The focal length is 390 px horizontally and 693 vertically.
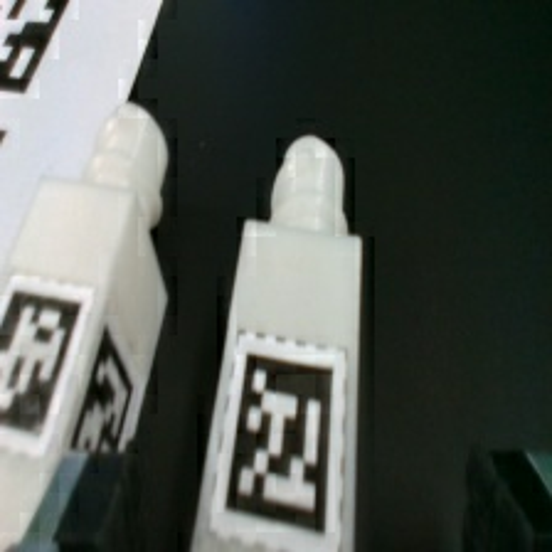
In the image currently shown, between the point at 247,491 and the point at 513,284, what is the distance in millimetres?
98

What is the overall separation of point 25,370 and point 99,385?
1.6 cm

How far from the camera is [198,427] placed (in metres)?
0.116

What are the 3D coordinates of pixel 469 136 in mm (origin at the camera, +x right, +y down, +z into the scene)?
(73, -29, 151)

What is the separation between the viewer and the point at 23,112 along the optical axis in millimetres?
171

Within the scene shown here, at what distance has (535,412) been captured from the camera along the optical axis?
0.111 meters

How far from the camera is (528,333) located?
0.120 metres

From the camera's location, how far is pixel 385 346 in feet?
0.398

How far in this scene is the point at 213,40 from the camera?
0.594 feet

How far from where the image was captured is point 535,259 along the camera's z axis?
0.129 metres

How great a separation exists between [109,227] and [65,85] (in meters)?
0.096

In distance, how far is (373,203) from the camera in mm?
142

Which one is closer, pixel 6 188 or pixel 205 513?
pixel 205 513

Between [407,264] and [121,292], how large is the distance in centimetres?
9.0

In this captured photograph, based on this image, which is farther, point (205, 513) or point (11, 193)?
point (11, 193)

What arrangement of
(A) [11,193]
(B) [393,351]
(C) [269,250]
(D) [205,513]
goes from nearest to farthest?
(D) [205,513] < (C) [269,250] < (B) [393,351] < (A) [11,193]

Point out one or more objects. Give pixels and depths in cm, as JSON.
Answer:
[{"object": "tagged leg", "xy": [296, 346], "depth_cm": 8.9}, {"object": "side leg", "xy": [87, 272], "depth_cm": 10.1}]

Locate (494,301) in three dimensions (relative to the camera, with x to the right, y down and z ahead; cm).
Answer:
(6.8, 0.5, 12.4)
